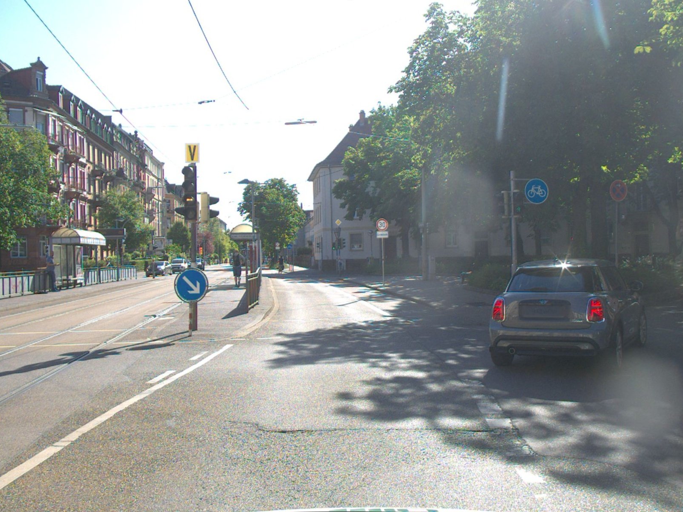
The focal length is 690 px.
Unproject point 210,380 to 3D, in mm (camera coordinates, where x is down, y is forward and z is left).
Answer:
(1482, 8625, 1633)

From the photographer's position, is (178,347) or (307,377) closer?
(307,377)

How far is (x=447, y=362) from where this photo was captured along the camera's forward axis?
9.96 meters

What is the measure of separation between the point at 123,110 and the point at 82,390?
12.8m

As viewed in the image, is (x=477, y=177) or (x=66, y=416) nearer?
(x=66, y=416)

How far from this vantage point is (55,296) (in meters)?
27.2

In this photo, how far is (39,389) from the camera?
824 centimetres

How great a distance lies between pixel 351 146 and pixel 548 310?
57.1m

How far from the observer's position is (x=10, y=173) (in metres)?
43.4

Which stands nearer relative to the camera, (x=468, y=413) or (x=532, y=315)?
(x=468, y=413)

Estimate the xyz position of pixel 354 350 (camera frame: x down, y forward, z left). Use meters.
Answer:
(1.47, 11.20, -0.22)

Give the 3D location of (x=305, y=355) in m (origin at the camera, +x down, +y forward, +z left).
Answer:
(1.49, 10.83, 0.56)

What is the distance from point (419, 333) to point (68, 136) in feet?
222

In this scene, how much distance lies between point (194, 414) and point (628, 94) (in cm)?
1626

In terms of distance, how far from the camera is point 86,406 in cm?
705

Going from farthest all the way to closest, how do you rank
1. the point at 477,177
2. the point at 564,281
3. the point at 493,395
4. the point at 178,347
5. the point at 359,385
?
the point at 477,177 → the point at 178,347 → the point at 564,281 → the point at 359,385 → the point at 493,395

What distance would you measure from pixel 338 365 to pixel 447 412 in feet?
10.1

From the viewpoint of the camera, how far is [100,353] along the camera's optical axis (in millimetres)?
11089

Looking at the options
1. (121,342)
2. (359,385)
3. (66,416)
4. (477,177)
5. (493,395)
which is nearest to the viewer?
(66,416)

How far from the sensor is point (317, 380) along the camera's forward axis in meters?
8.60

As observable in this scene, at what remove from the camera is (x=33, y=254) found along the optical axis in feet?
209

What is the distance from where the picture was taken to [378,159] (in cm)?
6049

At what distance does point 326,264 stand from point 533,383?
62.0 metres
